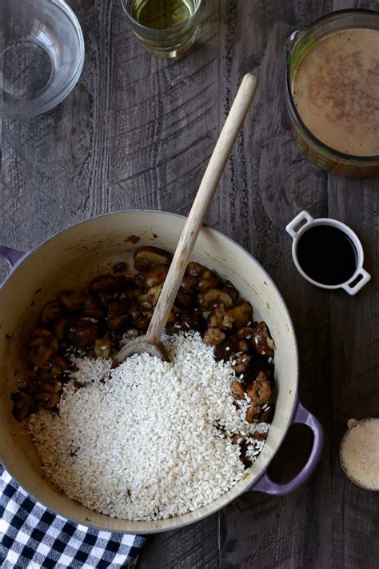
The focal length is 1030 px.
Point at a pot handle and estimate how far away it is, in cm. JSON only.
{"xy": [310, 462], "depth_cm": 90.3}
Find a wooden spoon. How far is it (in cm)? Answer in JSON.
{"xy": [191, 226], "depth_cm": 90.9}
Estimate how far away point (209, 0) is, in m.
1.061
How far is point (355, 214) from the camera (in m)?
1.035
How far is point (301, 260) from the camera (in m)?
1.012
